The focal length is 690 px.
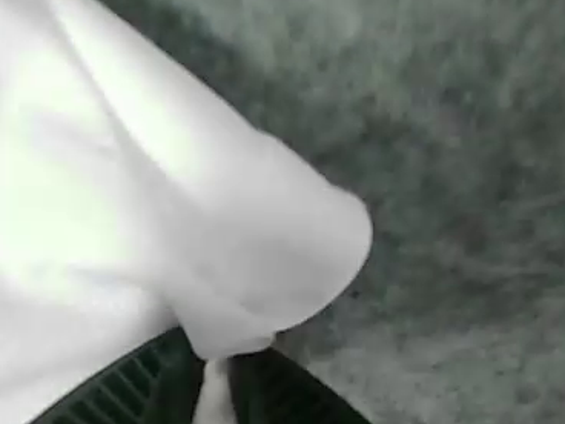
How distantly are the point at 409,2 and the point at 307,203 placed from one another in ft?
0.11

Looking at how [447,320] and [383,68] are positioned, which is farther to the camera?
[447,320]

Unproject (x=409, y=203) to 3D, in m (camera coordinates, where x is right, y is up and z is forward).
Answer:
(0.021, 0.001, 0.116)

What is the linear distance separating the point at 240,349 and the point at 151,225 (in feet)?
0.09

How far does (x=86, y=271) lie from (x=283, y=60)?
0.05 meters

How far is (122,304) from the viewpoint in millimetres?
117

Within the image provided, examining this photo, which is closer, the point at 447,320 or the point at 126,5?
the point at 126,5

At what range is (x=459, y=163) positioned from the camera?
113 millimetres

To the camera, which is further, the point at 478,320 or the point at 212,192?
the point at 478,320

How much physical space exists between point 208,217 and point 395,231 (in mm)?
33

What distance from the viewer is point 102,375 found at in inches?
4.31

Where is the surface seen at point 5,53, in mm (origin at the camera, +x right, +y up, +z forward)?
(-39, 22, 97)

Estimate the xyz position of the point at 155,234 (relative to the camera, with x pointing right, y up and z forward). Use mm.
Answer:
(-20, -4, 110)

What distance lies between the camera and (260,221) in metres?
0.11

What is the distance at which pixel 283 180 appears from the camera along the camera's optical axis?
0.11 metres

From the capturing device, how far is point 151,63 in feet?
0.33

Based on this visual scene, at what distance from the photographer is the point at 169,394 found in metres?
0.11

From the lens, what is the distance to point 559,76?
0.11 metres

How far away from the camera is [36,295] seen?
0.12m

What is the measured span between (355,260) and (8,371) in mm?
65

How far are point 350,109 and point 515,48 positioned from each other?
2.5cm
